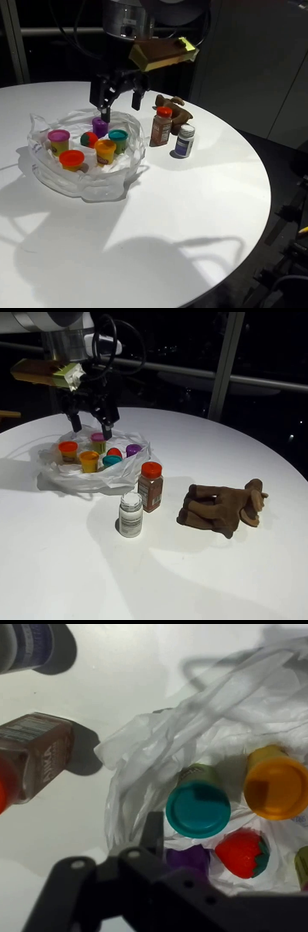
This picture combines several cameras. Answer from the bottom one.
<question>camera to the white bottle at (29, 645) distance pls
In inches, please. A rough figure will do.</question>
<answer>Looks like 8 in.</answer>
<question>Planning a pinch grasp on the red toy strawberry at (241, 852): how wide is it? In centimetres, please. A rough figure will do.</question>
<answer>About 4 cm, judging by the image.</answer>
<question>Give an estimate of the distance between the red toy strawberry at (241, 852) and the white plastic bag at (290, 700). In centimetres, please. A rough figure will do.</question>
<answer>Approximately 13 cm.</answer>
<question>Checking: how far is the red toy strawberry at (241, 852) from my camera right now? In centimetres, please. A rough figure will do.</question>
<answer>28 cm, roughly.</answer>
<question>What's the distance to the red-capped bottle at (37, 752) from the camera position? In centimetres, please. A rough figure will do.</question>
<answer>Somewhere near 22 cm.</answer>
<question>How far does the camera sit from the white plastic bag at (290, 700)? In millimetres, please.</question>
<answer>Somewhere near 243 mm.</answer>
